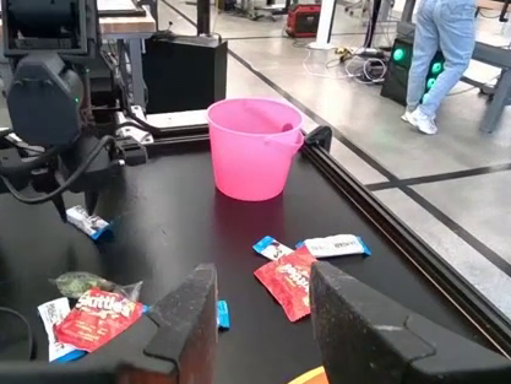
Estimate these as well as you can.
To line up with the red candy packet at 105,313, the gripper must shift left.
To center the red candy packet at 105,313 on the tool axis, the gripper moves 12.6 cm left and 17.0 cm down.
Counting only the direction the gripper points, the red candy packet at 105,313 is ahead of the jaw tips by 23.6 cm.
